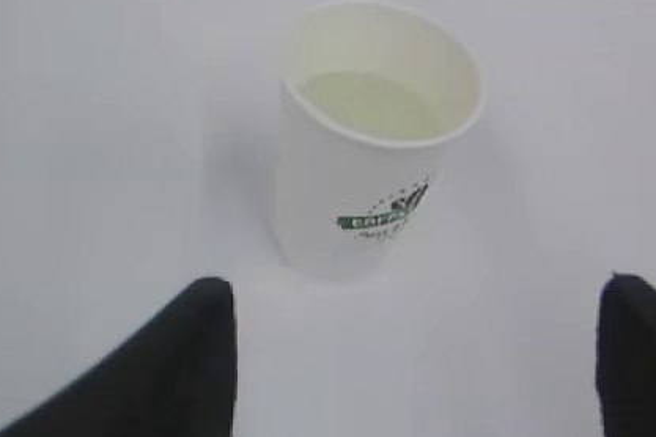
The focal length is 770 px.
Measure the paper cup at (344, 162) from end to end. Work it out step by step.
Physical size: about 13.1 cm
Edges: (295, 266), (416, 14)
Apparent size = sqrt((416 - 295)^2 + (266 - 14)^2) = 280 px
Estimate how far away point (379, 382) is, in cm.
33.5
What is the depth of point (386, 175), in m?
0.29
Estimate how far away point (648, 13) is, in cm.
61.0
